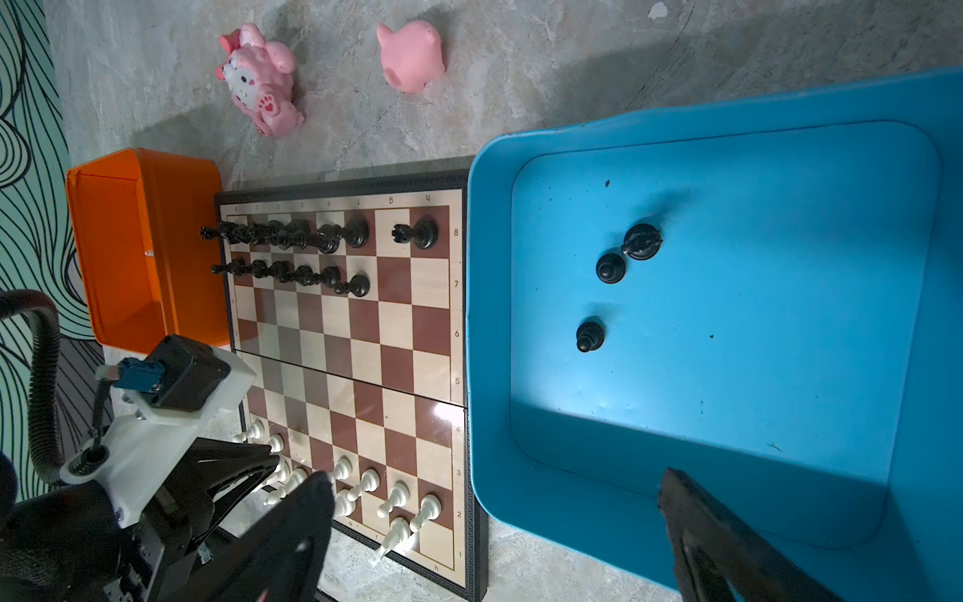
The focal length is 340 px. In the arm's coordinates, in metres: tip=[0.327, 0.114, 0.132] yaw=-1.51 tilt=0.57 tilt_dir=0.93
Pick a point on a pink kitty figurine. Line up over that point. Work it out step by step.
Pink kitty figurine: at (259, 67)
Where the gripper would land: (580, 363)
Gap right in the image ≈ -0.231 m
Gap up in the image ≈ 0.189 m
Image right, in the arm's axes = (cos(yaw), sin(yaw)) = (cos(-1.51), sin(-1.51)) = (0.061, -0.998)
Image up, in the arm's axes = (-sin(yaw), cos(yaw)) = (0.998, 0.061)
Move = gap right * image right + gap up * image up = -0.231 * (0.061, -0.998) + 0.189 * (0.998, 0.061) = (0.175, 0.242) m
New position = tip + move = (0.327, 0.114) + (0.175, 0.242) = (0.502, 0.356) m
Distance to move = sqrt(0.175^2 + 0.242^2) = 0.299 m
Already lined up (within 0.02 m)? 0.299 >= 0.02, so no
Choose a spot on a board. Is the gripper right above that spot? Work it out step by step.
Board: at (356, 392)
Where the gripper would land: (580, 363)
Gap right in the image ≈ -0.176 m
Gap up in the image ≈ -0.041 m
Image right, in the arm's axes = (cos(yaw), sin(yaw)) = (cos(-1.51), sin(-1.51)) = (0.061, -0.998)
Image up, in the arm's axes = (-sin(yaw), cos(yaw)) = (0.998, 0.061)
Move = gap right * image right + gap up * image up = -0.176 * (0.061, -0.998) + (-0.041) * (0.998, 0.061) = (-0.052, 0.173) m
New position = tip + move = (0.327, 0.114) + (-0.052, 0.173) = (0.275, 0.287) m
Distance to move = sqrt((-0.052)^2 + 0.173^2) = 0.181 m
Lined up (within 0.02 m)? 0.181 >= 0.02, so no
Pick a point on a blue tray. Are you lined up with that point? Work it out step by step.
Blue tray: at (774, 370)
Where the gripper would land: (580, 363)
Gap right in the image ≈ 0.092 m
Gap up in the image ≈ 0.008 m, after correcting for the viewing angle (in raw pixels, the point is below the landing spot)
Image right, in the arm's axes = (cos(yaw), sin(yaw)) = (cos(-1.51), sin(-1.51)) = (0.061, -0.998)
Image up, in the arm's axes = (-sin(yaw), cos(yaw)) = (0.998, 0.061)
Move = gap right * image right + gap up * image up = 0.092 * (0.061, -0.998) + 0.008 * (0.998, 0.061) = (0.014, -0.091) m
New position = tip + move = (0.327, 0.114) + (0.014, -0.091) = (0.341, 0.023) m
Distance to move = sqrt(0.014^2 + (-0.091)^2) = 0.092 m
Lined up (within 0.02 m)? 0.092 >= 0.02, so no
